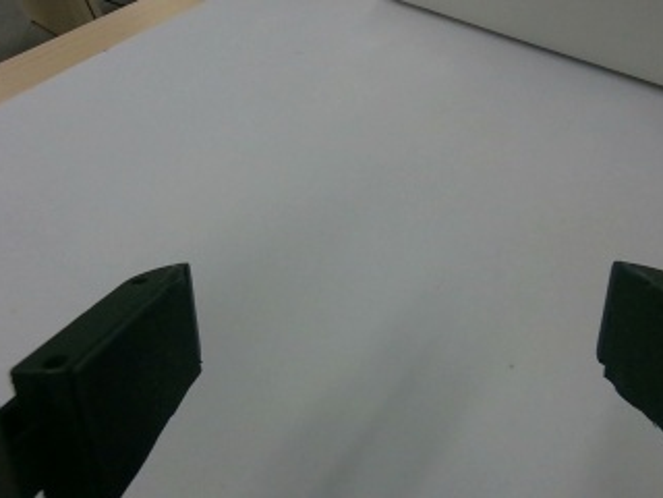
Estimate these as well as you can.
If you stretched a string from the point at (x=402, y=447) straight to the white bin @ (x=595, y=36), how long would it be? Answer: 28.8 centimetres.
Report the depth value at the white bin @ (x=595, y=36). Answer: 28.5 centimetres.
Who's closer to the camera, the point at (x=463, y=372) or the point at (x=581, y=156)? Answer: The point at (x=463, y=372).
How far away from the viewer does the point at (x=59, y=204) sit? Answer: 25.4 centimetres.
